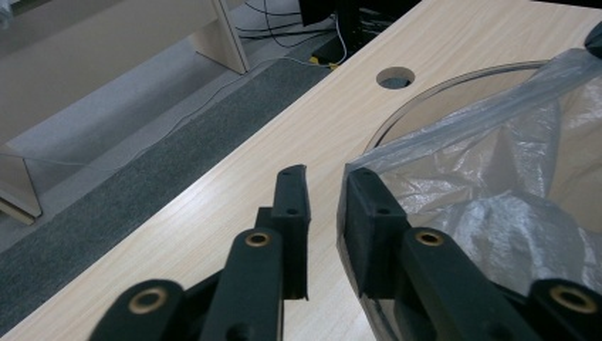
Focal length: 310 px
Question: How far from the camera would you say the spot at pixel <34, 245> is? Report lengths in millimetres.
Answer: about 1218 mm

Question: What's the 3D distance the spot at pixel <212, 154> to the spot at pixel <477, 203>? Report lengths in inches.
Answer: about 51.2 in

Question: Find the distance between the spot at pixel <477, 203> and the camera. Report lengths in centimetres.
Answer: about 16.4 cm

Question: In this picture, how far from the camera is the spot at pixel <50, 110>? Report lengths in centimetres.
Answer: about 119.3 cm

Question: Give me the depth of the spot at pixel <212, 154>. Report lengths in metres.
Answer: about 1.366 m

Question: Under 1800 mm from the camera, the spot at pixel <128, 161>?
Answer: yes

